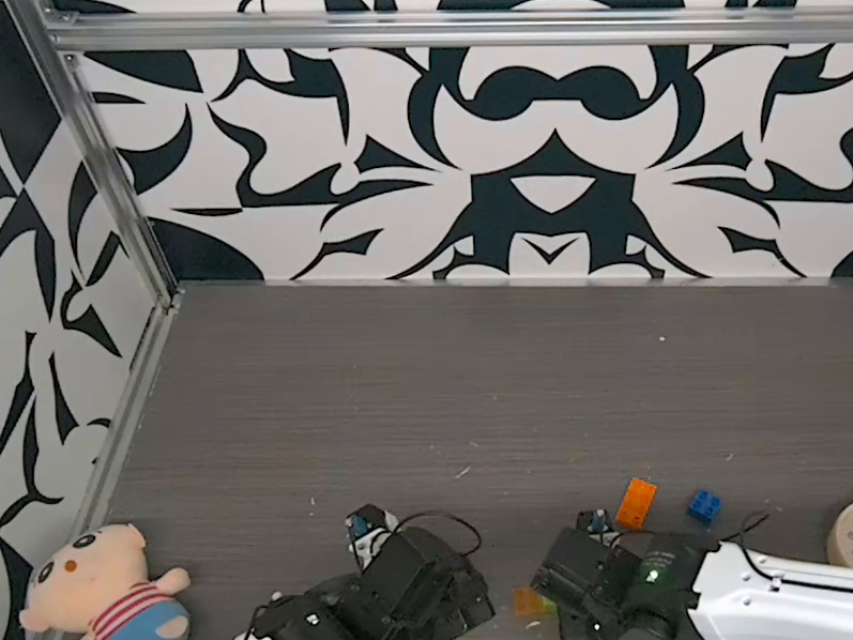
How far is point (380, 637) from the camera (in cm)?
62.0
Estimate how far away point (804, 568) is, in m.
0.553
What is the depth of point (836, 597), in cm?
51.7
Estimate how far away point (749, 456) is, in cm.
104.4
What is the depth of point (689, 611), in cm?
56.9
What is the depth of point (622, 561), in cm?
66.0
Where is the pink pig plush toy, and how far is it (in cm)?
(128, 619), 82.2 cm
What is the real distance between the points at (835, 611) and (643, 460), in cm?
52.5
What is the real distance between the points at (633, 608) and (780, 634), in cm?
10.7
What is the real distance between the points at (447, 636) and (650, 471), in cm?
38.4
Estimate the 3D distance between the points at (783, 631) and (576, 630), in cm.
25.7
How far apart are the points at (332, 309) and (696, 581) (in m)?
0.815
